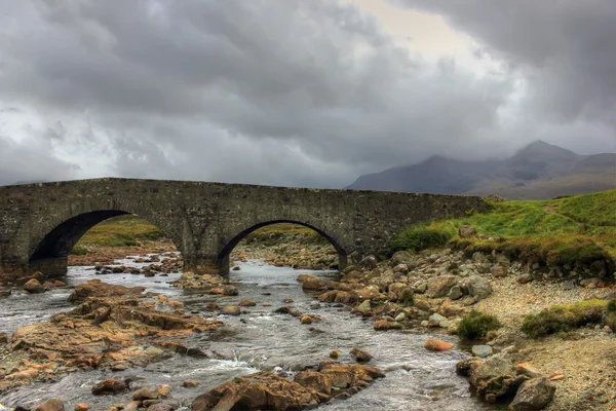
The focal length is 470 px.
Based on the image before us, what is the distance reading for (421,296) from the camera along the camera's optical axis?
1731 cm

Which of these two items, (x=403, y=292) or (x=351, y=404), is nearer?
(x=351, y=404)

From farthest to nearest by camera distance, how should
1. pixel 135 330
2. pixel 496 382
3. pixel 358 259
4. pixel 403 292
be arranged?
pixel 358 259, pixel 403 292, pixel 135 330, pixel 496 382

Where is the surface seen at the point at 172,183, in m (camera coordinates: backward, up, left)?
(-27.97, 1.31, 8.00)

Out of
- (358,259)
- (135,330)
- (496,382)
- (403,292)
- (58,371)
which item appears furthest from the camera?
(358,259)

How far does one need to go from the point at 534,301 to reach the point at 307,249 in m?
32.7

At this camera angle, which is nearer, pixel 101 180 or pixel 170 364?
pixel 170 364

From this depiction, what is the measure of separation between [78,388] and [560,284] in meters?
13.0

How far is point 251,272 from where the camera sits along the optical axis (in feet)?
105

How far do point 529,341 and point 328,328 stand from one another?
5.89 metres

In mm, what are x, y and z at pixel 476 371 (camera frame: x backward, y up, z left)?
(-8883, -3120, -3178)

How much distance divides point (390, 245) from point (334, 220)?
365cm

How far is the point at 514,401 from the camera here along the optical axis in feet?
25.4

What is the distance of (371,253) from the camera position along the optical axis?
28.0 m

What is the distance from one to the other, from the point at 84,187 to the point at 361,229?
16.8m

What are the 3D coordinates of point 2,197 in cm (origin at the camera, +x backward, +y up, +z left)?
(-2928, 48, 1894)

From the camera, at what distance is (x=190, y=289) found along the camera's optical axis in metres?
23.7

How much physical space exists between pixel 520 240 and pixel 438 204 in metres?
10.7

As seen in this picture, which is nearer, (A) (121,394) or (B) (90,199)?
(A) (121,394)

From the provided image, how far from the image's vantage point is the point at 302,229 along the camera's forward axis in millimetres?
59844

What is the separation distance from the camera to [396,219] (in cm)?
2841

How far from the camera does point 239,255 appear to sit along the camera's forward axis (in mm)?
47562

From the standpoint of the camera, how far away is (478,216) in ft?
93.5
